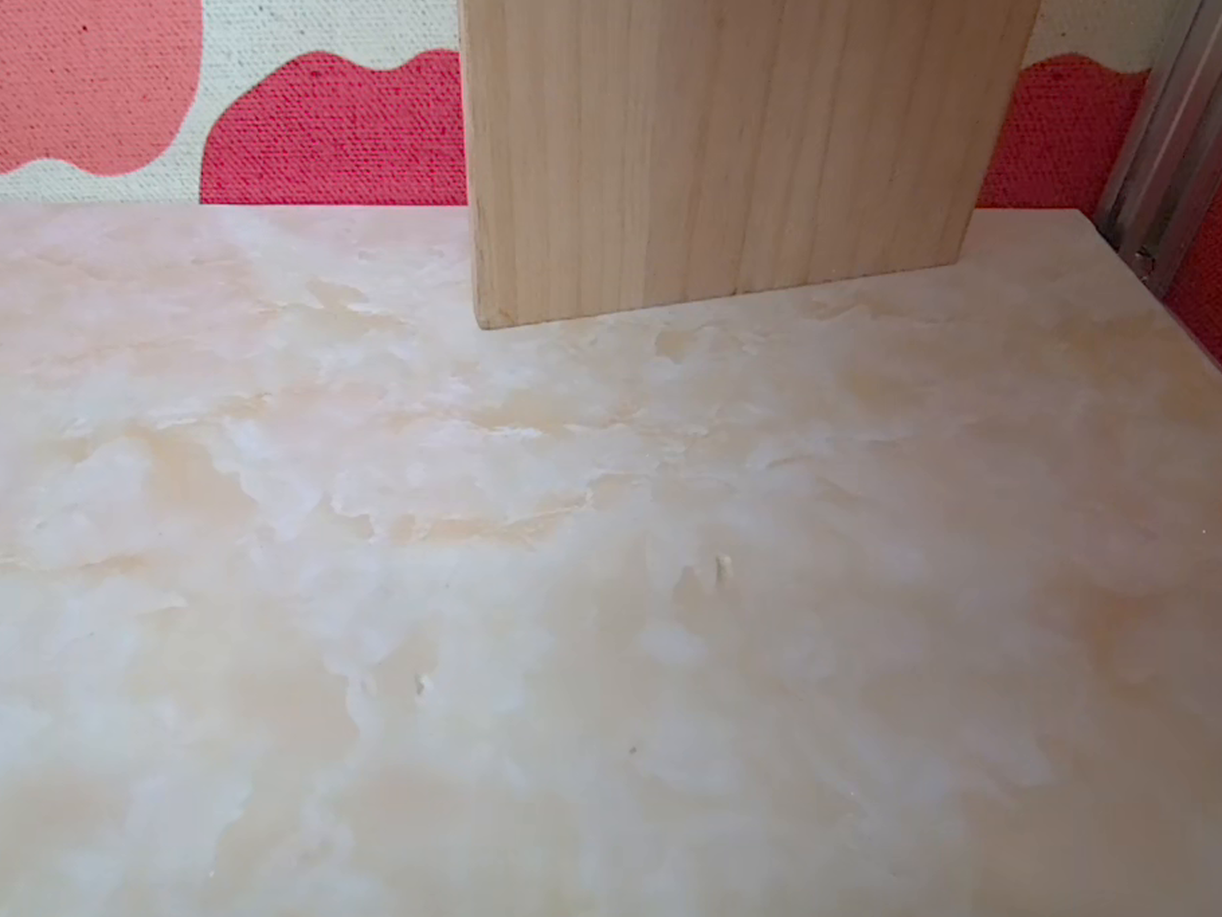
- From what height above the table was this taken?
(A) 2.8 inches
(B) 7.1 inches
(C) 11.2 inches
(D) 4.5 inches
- (B) 7.1 inches
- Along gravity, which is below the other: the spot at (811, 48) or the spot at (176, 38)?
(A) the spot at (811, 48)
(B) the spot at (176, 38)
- (B) the spot at (176, 38)
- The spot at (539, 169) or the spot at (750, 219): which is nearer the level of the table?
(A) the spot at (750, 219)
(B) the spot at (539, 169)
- (A) the spot at (750, 219)
